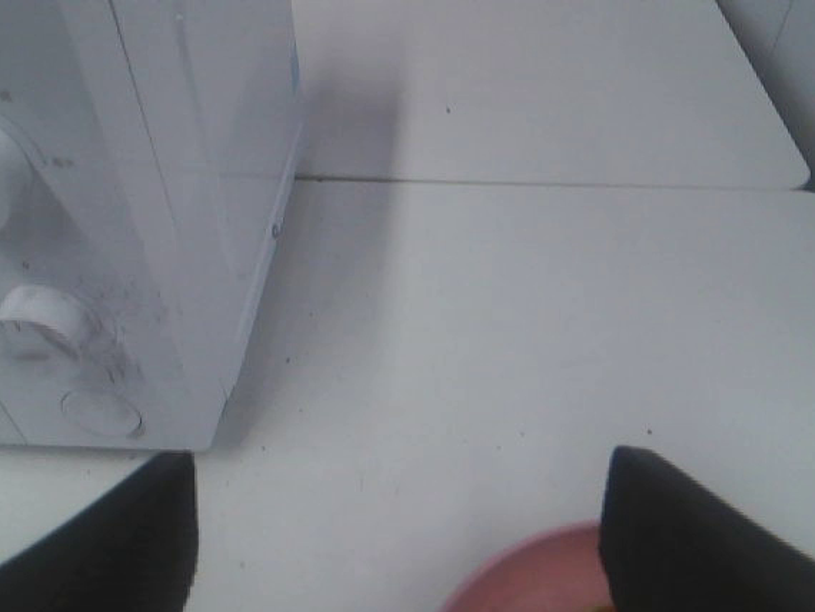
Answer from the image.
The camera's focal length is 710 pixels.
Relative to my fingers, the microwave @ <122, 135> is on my left.
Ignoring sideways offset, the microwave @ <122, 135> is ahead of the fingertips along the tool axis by 14.9 centimetres.
